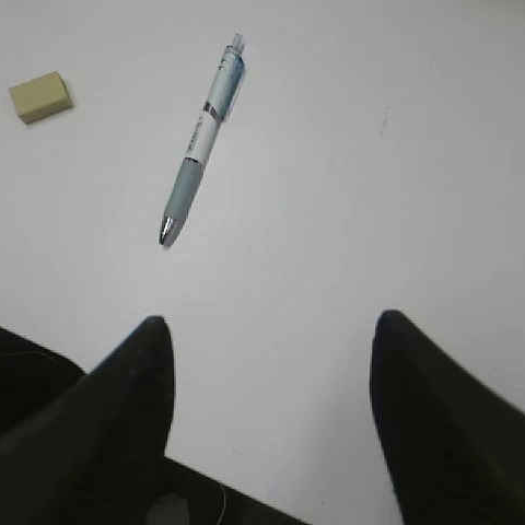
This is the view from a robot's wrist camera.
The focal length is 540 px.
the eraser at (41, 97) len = 3.4 centimeters
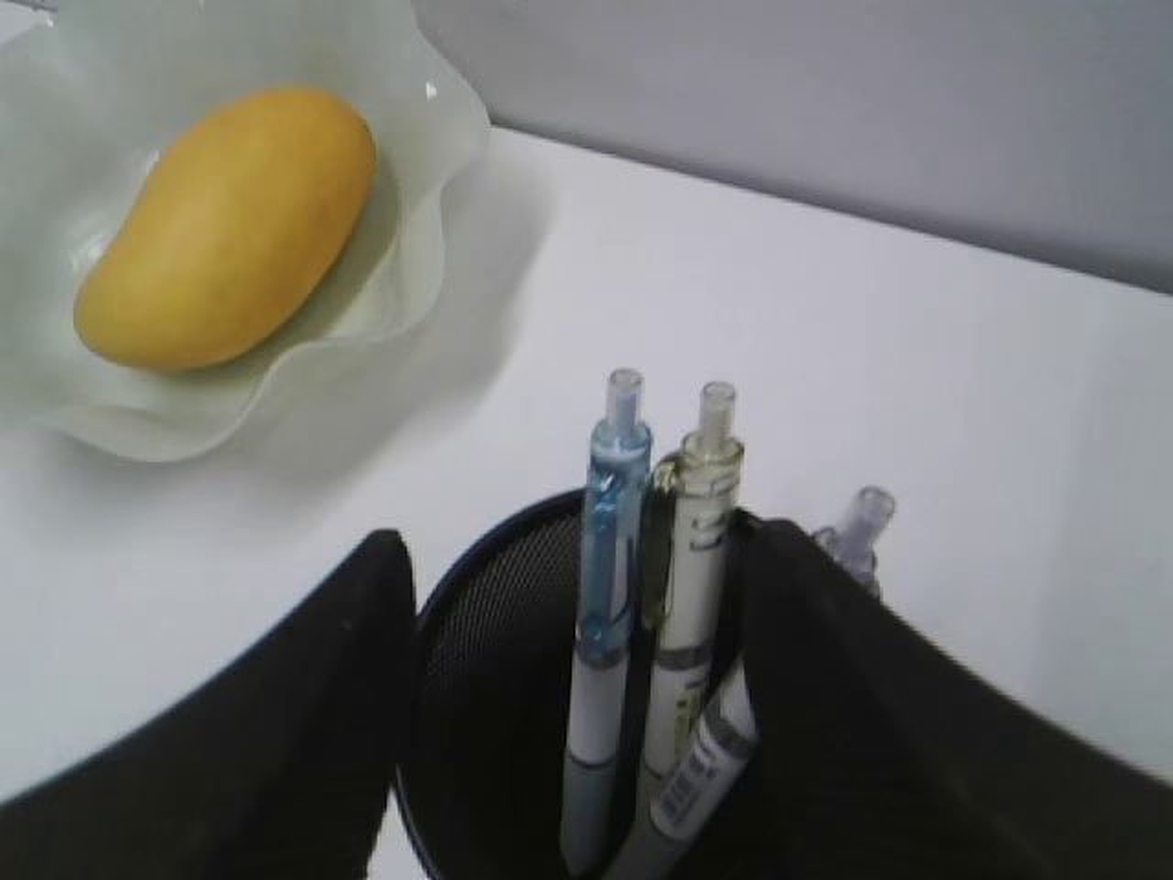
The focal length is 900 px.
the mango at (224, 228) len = 11.0 centimeters
